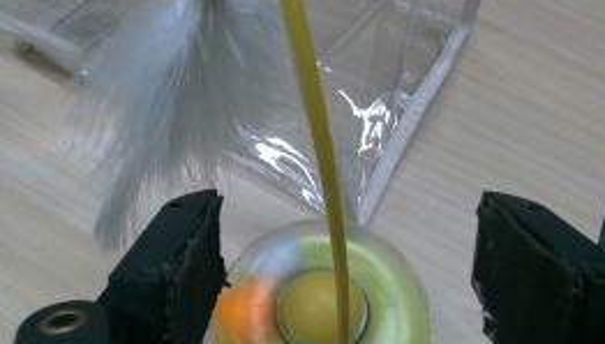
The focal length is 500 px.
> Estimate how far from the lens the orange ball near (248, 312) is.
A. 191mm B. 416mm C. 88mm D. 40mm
A.
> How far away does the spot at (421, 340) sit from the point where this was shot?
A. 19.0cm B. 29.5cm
A.
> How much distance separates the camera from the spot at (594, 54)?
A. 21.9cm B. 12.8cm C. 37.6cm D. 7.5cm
C.
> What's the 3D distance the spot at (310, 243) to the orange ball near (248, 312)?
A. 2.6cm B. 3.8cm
B.
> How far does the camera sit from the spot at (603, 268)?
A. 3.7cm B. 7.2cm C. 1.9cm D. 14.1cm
B.
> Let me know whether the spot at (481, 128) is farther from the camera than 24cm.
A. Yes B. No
A.
